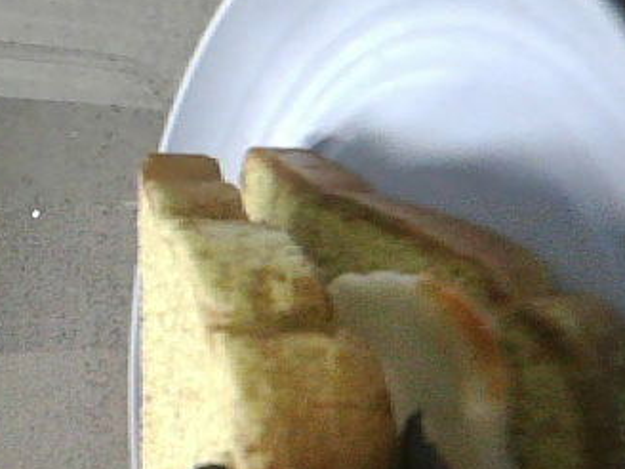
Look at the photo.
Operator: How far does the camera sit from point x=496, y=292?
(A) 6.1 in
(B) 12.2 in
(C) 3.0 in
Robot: A
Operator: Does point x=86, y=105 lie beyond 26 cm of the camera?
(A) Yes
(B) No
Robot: A
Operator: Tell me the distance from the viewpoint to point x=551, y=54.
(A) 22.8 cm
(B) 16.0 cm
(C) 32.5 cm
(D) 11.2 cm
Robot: B
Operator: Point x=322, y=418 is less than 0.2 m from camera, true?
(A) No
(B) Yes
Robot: B
